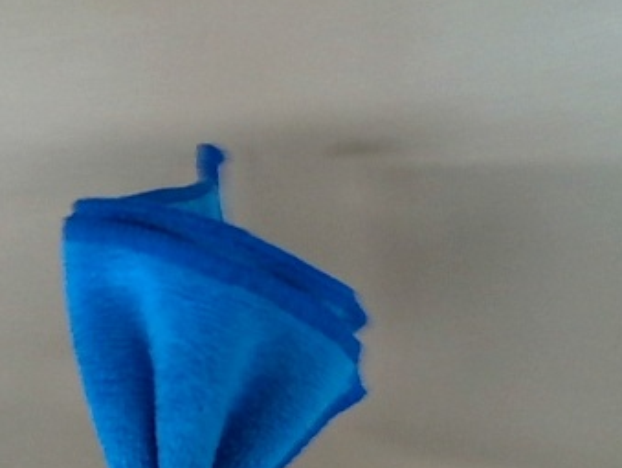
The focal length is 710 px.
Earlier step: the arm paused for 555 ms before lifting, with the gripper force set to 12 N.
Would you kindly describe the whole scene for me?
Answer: A bright blue piece of cloth with darker blue edges is bunched into folds at the lower left. Behind it is a plain, blurry greyish-beige surface with a faint darker smudge near the middle.
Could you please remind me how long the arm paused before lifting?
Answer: 555 ms
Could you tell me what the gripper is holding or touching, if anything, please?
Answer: I can't tell; no gripper is visible.
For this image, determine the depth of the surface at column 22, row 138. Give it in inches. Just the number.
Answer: 14.4
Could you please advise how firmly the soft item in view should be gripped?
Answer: Gently but securely, by a fold.
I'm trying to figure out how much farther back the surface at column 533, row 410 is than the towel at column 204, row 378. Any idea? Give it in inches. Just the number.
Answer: 7.6
